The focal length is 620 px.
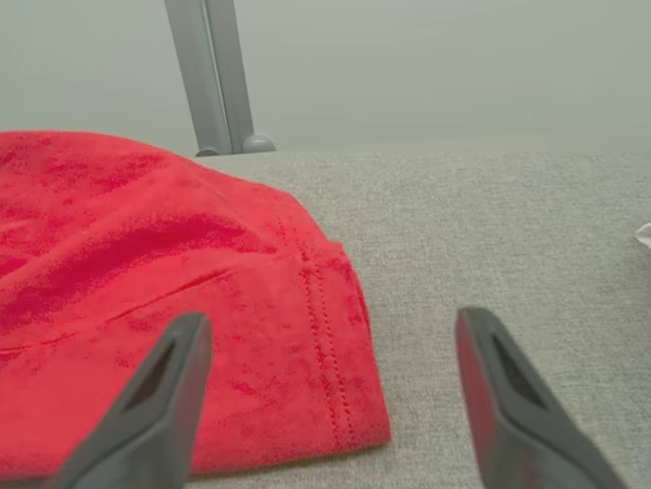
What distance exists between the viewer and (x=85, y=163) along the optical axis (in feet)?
0.892

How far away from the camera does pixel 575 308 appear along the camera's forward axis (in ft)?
0.828

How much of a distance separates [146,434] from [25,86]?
74.3cm

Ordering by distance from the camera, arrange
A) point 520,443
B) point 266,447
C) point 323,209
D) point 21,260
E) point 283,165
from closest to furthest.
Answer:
point 520,443
point 266,447
point 21,260
point 323,209
point 283,165

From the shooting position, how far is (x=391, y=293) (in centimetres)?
26.6

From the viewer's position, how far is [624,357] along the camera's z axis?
228mm

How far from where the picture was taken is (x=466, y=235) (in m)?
0.302

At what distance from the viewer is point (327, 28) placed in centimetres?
69.3

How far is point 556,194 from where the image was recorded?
0.335 m

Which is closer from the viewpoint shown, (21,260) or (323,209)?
(21,260)

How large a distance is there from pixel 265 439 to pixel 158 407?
114mm

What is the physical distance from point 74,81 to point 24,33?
0.232 ft

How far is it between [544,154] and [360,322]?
0.772 feet

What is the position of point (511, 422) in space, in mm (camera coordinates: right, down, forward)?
(24, 23, 80)

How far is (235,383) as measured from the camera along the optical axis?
0.197 metres

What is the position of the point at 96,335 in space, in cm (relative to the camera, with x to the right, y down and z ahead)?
(-8.4, 3.4, 22.2)

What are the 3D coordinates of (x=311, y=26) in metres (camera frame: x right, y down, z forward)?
(-0.015, -0.239, 0.693)

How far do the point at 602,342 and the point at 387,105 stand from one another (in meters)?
0.545

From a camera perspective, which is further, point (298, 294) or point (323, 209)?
point (323, 209)

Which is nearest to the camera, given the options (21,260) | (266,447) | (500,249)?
(266,447)

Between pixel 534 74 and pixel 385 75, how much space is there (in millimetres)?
169

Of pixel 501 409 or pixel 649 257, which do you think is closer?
pixel 501 409

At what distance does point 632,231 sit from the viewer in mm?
297
